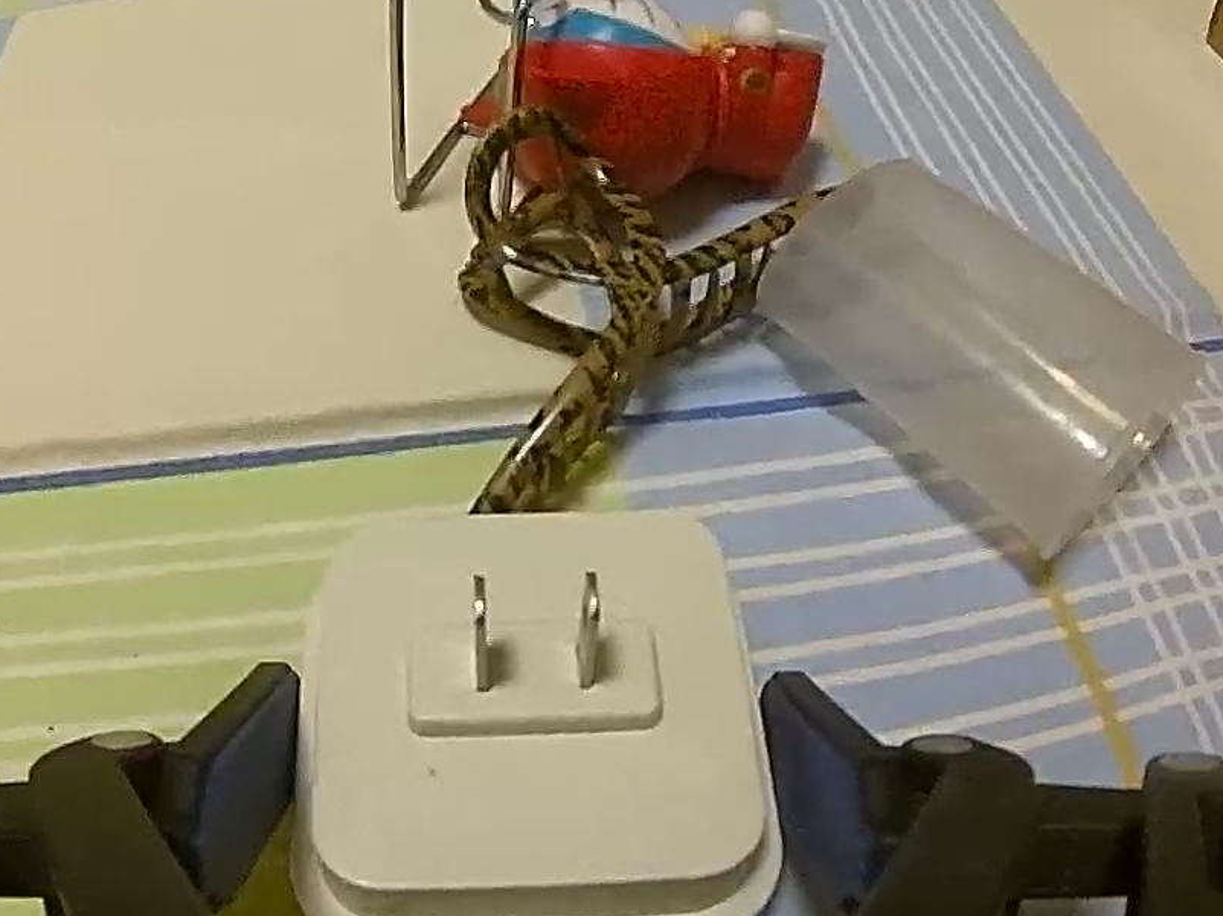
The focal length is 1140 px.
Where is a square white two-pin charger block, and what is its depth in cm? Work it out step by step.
Location: (536, 762)
Edges: (300, 753), (761, 739)
Size in pixels = sqrt((761 - 300)^2 + (753 - 739)^2) = 461 px
Physical size ≈ 5.4 cm
Depth = focal length * physical size / size in pixels = 1140 * 5.4 / 461 = 13.4 cm
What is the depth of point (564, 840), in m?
0.121
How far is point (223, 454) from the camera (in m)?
0.198
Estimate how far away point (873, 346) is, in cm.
19.5
